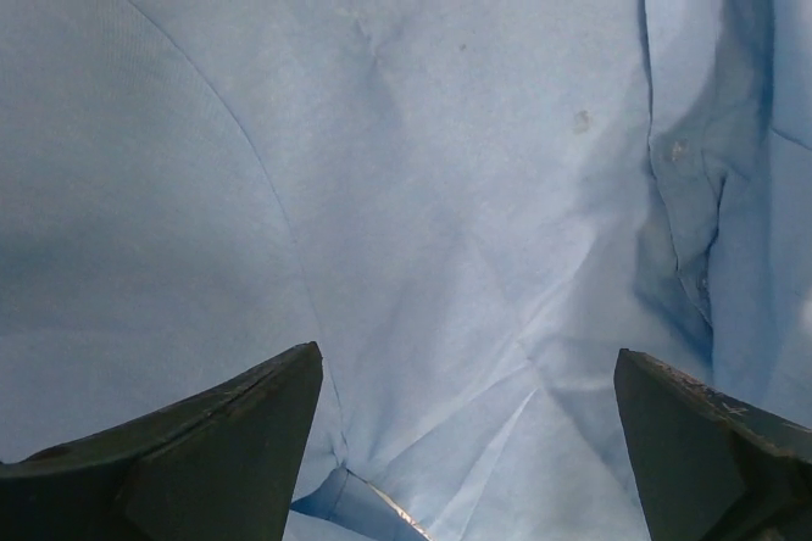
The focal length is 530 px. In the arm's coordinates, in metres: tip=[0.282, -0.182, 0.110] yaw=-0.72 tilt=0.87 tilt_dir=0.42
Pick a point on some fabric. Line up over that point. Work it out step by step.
Fabric: pixel (485, 189)
Where the gripper would land: (375, 319)
Error right in the picture ≈ 0.055 m
Error up in the picture ≈ 0.060 m
Picture right, in the arm's axes = (cos(yaw), sin(yaw)) = (cos(-0.72), sin(-0.72)) = (0.752, -0.659)
Picture up, in the arm's axes = (-sin(yaw), cos(yaw)) = (0.659, 0.752)
Move = error right * picture right + error up * picture up = 0.055 * (0.752, -0.659) + 0.060 * (0.659, 0.752) = (0.081, 0.009) m
Target = tip + move = (0.282, -0.182) + (0.081, 0.009) = (0.363, -0.173) m
Distance to move = sqrt(0.081^2 + 0.009^2) = 0.081 m
Lined up already (within 0.02 m)? 0.081 >= 0.02, so no
